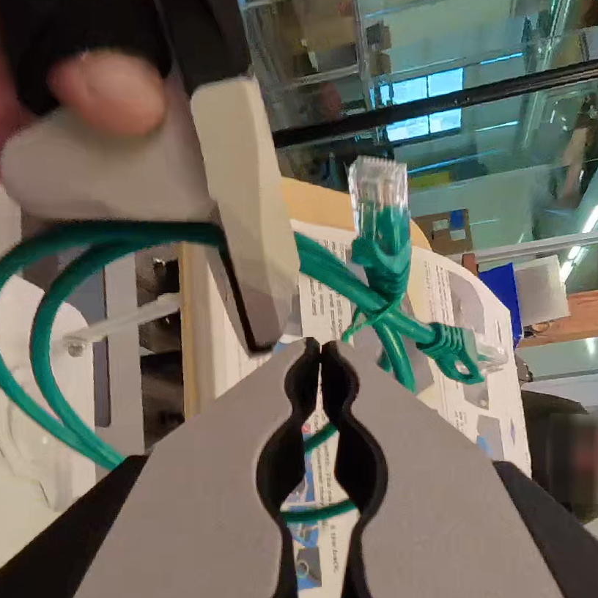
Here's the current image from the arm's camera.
farthest of the surface at (541, 352) and the surface at (401, 591)	surface at (541, 352)
estimated 3D distance, the surface at (423, 478) to the surface at (401, 591) (cm)	2
camera range to the surface at (292, 269) (cm)	14
the surface at (344, 209) range from camera (cm)	50
